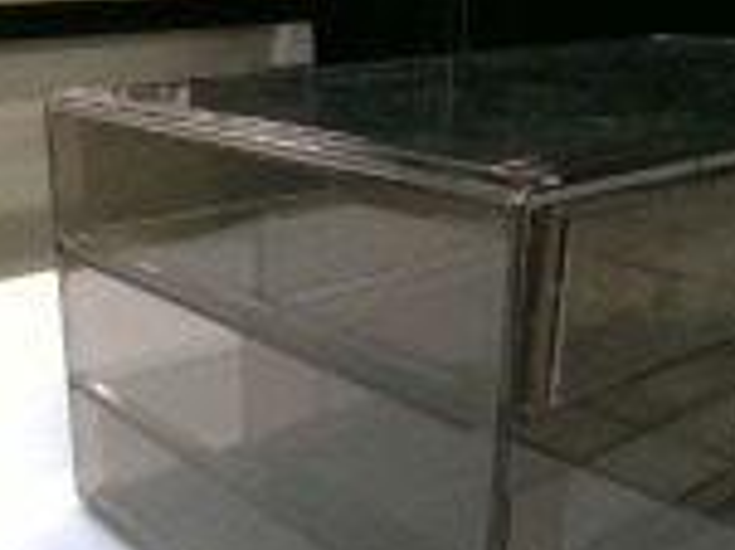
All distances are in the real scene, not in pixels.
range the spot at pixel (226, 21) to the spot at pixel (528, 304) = 126cm
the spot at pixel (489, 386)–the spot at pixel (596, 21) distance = 97cm
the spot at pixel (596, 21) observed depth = 108cm
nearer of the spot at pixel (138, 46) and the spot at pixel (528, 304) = The spot at pixel (528, 304)
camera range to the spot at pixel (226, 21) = 135cm
